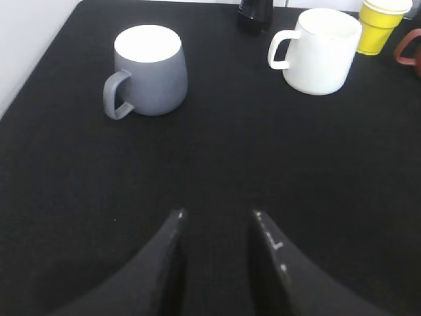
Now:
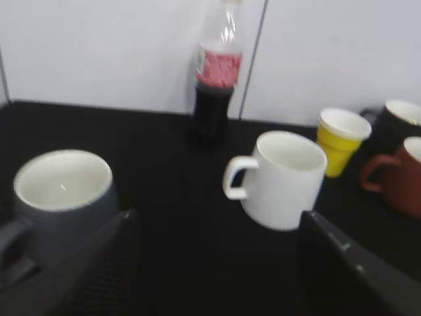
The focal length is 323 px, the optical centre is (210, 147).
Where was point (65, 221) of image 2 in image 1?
[152, 71]
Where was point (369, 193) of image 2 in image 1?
[403, 67]
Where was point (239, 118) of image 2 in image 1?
[285, 6]
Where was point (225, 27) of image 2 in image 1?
out of view
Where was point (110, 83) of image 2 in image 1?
out of view
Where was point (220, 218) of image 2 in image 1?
[265, 85]
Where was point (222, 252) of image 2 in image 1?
[266, 107]
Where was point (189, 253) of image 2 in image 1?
[240, 107]
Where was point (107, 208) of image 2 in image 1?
[179, 66]
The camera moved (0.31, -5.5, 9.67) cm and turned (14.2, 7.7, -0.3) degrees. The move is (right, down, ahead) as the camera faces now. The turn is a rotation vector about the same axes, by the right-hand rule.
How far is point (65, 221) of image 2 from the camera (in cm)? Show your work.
Same point in image 1: (152, 71)
Lens distortion: small
Without the rotation = (152, 71) rotated by (-14.2, -7.7, 0.3) degrees = (108, 151)
Disparity in y = 151 - 221 = -70 px
Pixels from centre = 151 - 147 = 4 px
Depth = (focal length * move down - pixels from centre * move ahead) / disparity = (323 * (-5.5) - 4 * 9.67) / (-70) = (-1776.5 - 38.68) / (-70) = -1815.18 / (-70) = 25.9 cm
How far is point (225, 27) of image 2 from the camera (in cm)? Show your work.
Same point in image 1: out of view, so can't triangulate
Estimated depth: about 43.4 cm
